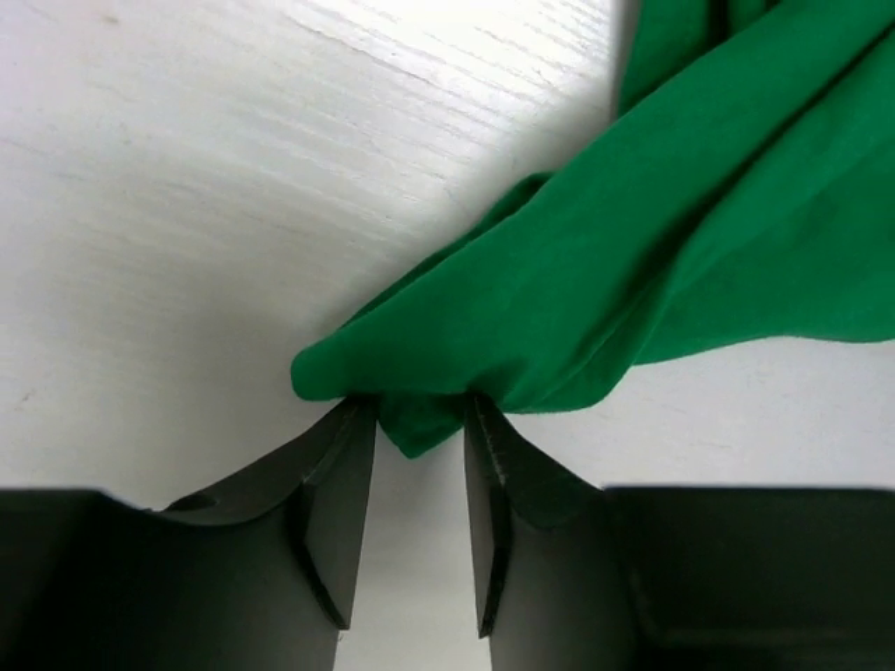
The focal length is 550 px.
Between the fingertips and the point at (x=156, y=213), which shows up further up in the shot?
the point at (x=156, y=213)
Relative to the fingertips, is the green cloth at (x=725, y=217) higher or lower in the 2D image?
higher
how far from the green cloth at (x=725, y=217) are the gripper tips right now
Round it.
9 cm
